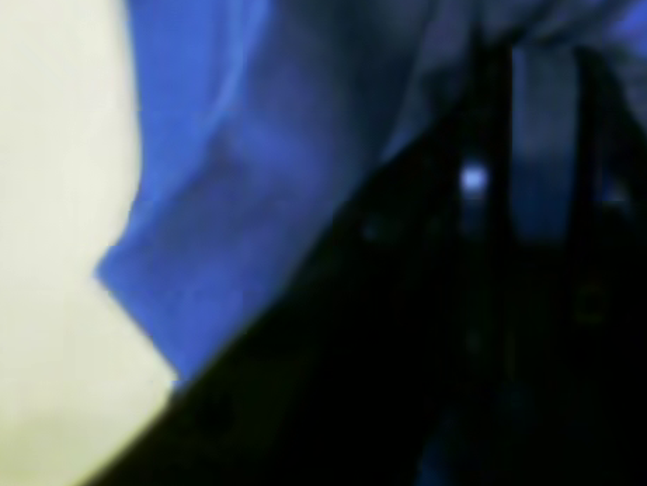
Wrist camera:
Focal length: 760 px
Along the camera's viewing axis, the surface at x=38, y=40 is 13.8 centimeters out.
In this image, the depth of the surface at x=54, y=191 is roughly 13.8 centimeters.
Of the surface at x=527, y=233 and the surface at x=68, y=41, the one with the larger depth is the surface at x=68, y=41.
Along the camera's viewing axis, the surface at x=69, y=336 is 13.9 centimeters out.
